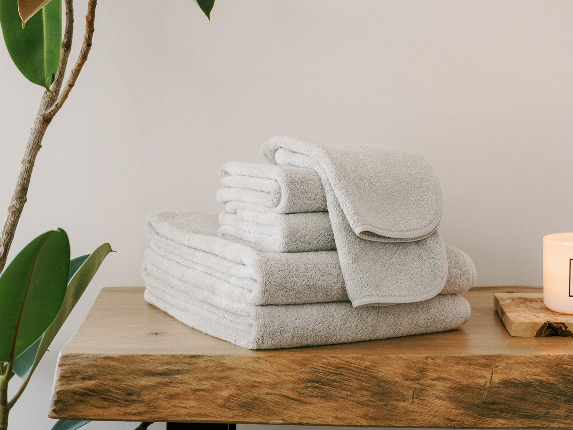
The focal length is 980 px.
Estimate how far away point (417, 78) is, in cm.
131.7
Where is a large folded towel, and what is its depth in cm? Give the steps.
Position in the image: (300, 316)
Edges: (145, 297), (461, 324)
Span in pixels = √((461 - 145)² + (324 - 297)²) = 317 px
Actual span ≈ 32.3 cm
Depth = focal length · actual span / span in pixels = 980 · 32.3 / 317 = 99.9 cm
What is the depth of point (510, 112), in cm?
132.6
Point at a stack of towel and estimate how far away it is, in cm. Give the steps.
Position in the image: (311, 251)
Edges: (145, 262), (461, 251)
Span in pixels = √((461 - 145)² + (262 - 251)²) = 316 px
Actual span ≈ 32.6 cm
Depth = focal length · actual span / span in pixels = 980 · 32.6 / 316 = 101.1 cm
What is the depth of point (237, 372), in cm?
94.6
